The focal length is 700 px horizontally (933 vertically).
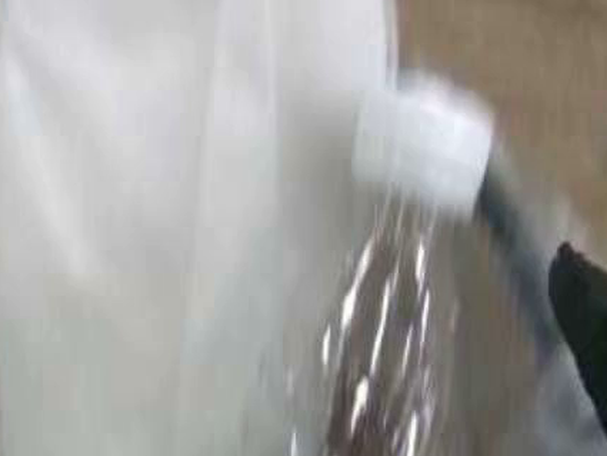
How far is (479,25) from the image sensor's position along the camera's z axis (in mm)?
966

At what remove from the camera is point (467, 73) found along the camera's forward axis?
0.896 meters

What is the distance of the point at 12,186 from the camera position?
0.171m

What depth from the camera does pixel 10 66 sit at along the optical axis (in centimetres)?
17.1

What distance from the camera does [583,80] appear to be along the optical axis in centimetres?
87.6

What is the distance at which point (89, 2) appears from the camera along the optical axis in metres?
0.176

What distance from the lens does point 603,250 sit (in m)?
0.698
